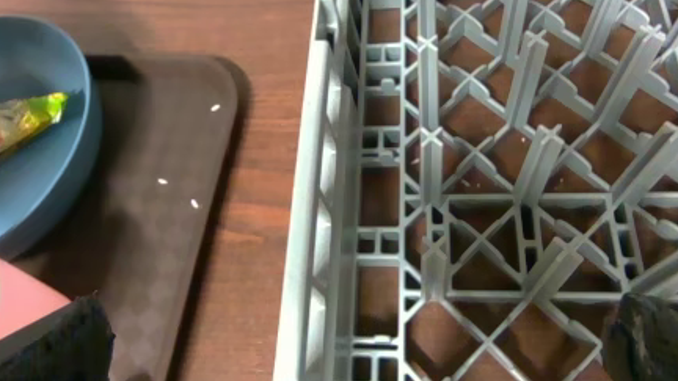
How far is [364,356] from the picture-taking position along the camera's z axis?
270 mm

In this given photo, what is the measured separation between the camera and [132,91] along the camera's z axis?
384 millimetres

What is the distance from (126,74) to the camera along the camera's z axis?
0.389m

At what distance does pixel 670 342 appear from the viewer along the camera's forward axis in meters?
0.078

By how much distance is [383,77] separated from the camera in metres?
0.340

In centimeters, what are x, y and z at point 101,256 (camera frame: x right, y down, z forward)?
(-15.2, 4.2, 33.3)

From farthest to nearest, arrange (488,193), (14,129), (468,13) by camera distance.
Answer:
(14,129) > (468,13) > (488,193)

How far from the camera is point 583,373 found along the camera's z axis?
10.17 inches

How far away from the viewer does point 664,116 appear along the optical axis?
30.1cm

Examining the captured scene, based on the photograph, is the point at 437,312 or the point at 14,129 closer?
the point at 437,312

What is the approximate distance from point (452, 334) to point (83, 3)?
40.3 cm

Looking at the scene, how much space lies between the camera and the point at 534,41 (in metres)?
0.237

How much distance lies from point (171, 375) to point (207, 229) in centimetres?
8.7

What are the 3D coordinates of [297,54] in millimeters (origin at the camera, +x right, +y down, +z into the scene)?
(-31, -103, 377)

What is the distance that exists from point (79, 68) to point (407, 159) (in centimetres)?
23.6

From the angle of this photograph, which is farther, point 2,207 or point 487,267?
point 2,207

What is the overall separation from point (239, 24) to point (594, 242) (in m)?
0.296

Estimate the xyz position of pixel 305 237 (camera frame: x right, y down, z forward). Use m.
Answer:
(-0.014, 0.019, 0.210)

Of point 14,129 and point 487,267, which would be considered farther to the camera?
point 14,129

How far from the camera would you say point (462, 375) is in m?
0.261

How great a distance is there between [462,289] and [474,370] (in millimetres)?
42

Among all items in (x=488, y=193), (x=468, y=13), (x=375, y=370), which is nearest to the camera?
(x=375, y=370)

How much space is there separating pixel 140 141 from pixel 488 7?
26.5 centimetres
